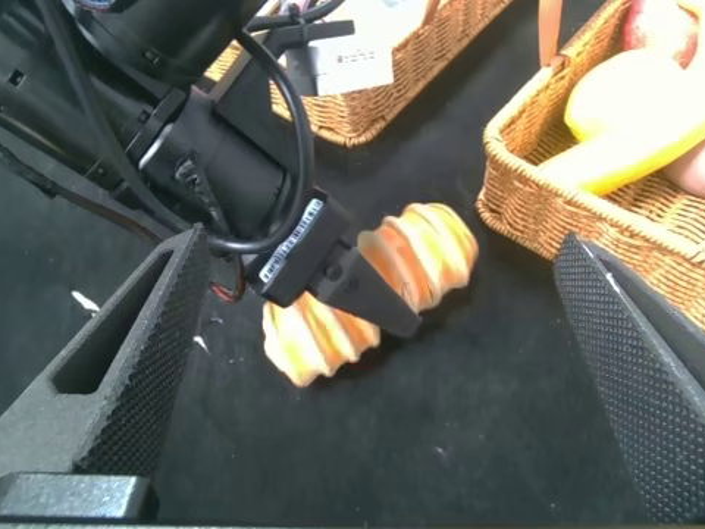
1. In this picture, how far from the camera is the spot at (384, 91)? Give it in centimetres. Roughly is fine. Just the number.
38
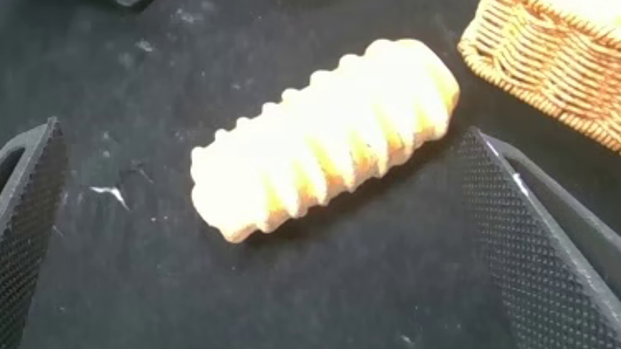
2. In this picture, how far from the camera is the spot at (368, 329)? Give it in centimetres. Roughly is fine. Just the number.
26
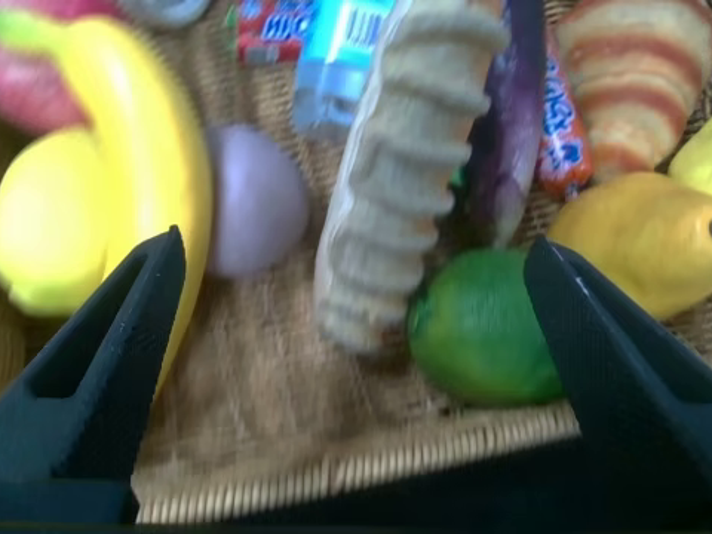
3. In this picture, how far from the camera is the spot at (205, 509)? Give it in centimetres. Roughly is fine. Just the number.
15
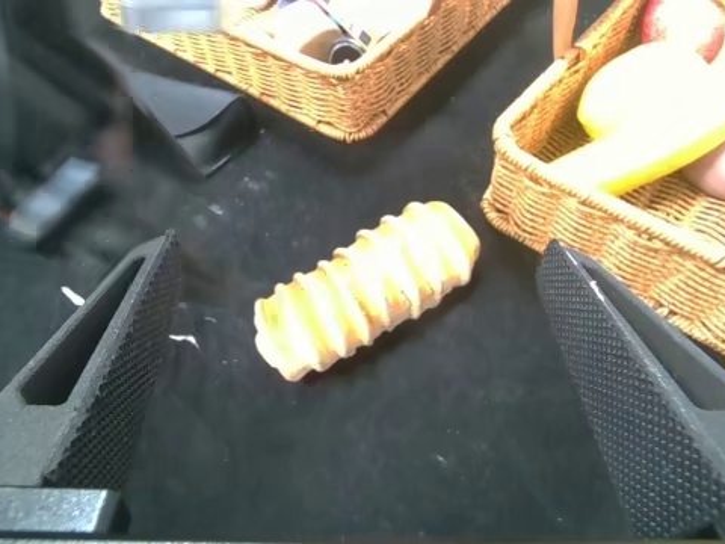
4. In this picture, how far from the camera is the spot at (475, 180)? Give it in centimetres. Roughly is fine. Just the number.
36
